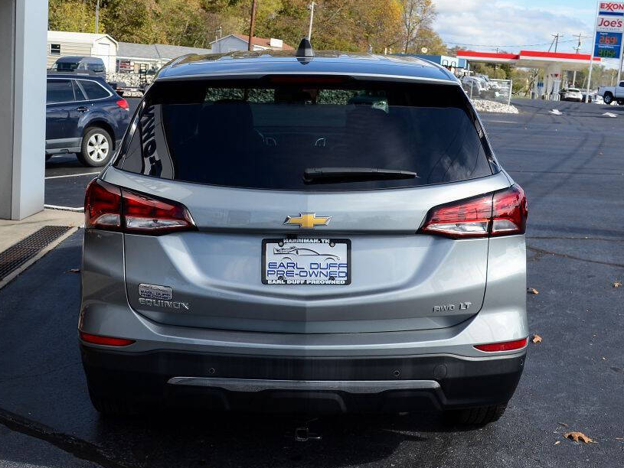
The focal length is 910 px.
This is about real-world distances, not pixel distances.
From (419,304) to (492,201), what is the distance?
0.55 meters

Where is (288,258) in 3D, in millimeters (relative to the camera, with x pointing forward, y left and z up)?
(3665, 96, -97)

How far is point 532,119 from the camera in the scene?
145ft

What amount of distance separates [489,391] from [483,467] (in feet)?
1.61

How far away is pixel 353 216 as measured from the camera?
12.0 ft

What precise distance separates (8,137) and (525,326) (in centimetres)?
795

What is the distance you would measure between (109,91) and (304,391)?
14.8 metres

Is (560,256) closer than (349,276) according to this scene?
No

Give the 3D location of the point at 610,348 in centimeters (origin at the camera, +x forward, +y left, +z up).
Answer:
(625, -206, -79)

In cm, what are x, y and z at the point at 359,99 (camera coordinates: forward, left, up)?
(393, -20, 58)

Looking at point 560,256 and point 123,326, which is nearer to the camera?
point 123,326

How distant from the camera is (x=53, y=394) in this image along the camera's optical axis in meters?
5.06

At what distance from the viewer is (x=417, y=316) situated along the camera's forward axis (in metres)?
3.71

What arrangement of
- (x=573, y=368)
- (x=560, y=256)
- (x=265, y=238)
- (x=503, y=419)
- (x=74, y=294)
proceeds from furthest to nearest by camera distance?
(x=560, y=256), (x=74, y=294), (x=573, y=368), (x=503, y=419), (x=265, y=238)

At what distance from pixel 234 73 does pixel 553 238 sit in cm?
725

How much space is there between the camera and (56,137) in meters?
16.2

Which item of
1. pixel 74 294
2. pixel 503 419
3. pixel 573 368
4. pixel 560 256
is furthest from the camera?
pixel 560 256

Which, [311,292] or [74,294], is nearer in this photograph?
[311,292]

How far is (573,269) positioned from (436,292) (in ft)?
17.9

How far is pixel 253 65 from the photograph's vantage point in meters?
4.12

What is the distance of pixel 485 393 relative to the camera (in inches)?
154

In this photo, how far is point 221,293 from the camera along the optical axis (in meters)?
3.66

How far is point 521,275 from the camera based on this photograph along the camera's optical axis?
3.92 metres
